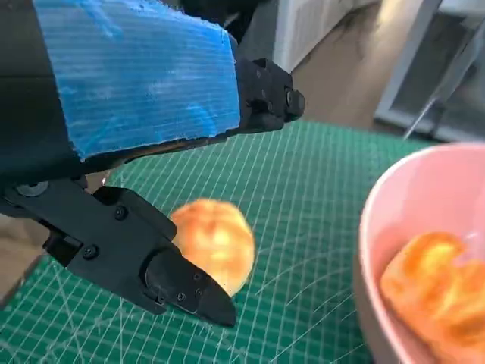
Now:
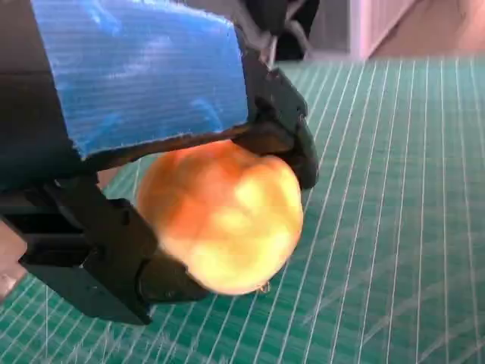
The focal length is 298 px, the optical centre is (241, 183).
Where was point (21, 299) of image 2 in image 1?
[35, 287]
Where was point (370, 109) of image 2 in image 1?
[294, 156]
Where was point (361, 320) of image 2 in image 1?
[285, 294]
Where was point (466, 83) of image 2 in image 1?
[351, 147]
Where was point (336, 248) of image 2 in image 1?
[271, 253]
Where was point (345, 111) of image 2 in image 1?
[278, 155]
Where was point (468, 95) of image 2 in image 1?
[352, 157]
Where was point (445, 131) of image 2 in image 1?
[337, 180]
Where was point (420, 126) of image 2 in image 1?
[324, 174]
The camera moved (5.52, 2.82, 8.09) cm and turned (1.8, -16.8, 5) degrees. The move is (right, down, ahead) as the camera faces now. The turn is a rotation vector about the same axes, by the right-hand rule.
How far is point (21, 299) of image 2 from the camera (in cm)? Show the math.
In image 1: (35, 287)
Lens distortion: small
Corrected for the turn = (35, 287) rotated by (-1.8, 16.8, -5) degrees = (152, 295)
Disparity in x = 152 - 21 = 131 px
Pixels from centre = 152 - 241 = -89 px
Depth = (focal length · move right - pixels from centre · move ahead) / disparity = (298 · 5.52 - (-89) · 8.09) / 131 = (1644.96 - (-720.01)) / 131 = 2364.97 / 131 = 18.1 cm
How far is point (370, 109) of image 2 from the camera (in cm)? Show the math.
In image 1: (294, 156)
Lens distortion: small
Corrected for the turn = (294, 156) rotated by (-1.8, 16.8, -5) degrees = (389, 154)
Disparity in y = 154 - 109 = 45 px
Pixels from centre = 154 - 183 = -29 px
Depth = (focal length · move down - pixels from centre · move ahead) / disparity = (298 · 2.82 - (-29) · 8.09) / 45 = (840.36 - (-234.61)) / 45 = 1074.97 / 45 = 23.9 cm
